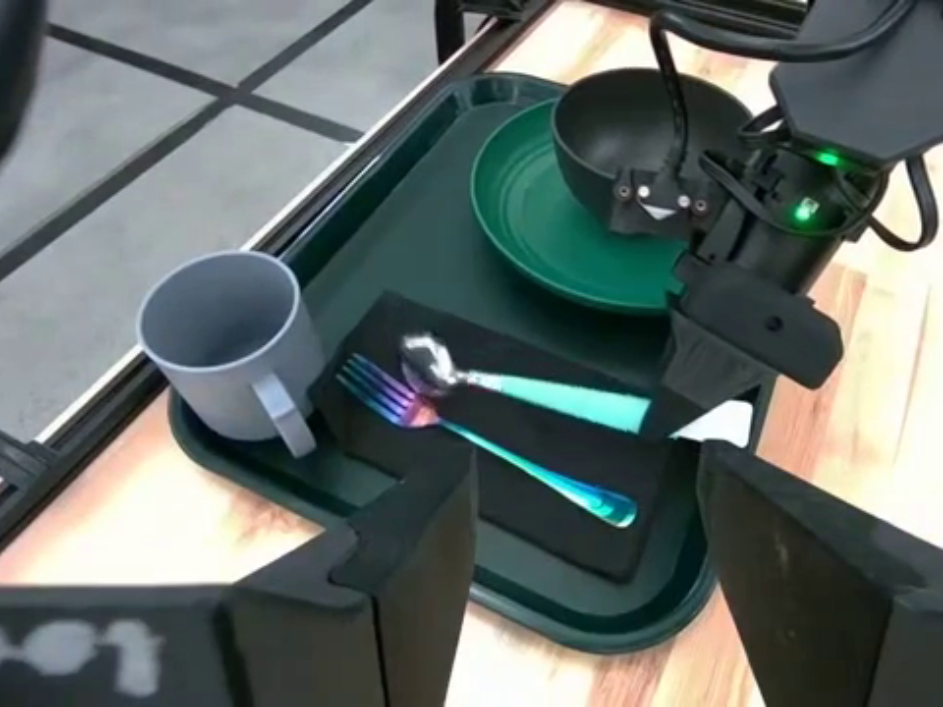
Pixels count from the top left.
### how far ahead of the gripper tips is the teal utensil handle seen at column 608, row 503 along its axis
23.1cm

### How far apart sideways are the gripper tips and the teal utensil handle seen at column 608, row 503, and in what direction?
3.1cm right

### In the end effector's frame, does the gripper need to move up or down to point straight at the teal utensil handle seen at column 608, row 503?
down

